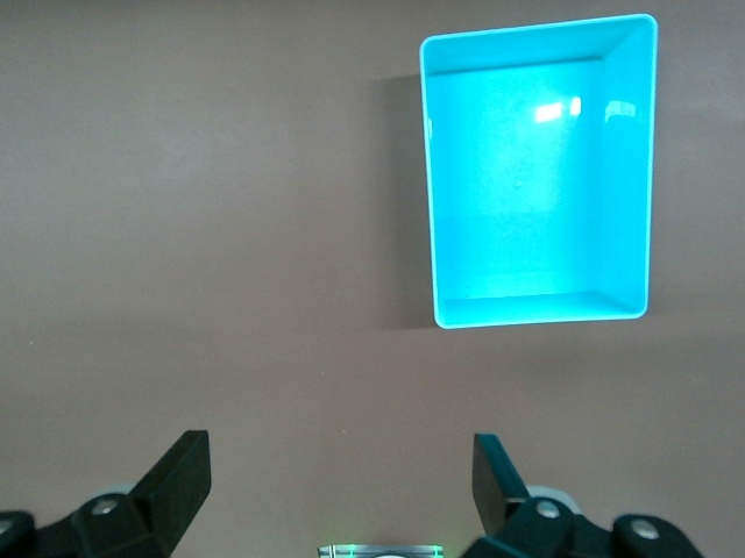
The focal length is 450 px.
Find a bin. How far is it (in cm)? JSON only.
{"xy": [541, 313], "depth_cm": 53.1}
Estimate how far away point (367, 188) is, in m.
0.60
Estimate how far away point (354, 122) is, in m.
0.59
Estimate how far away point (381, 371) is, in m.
0.65
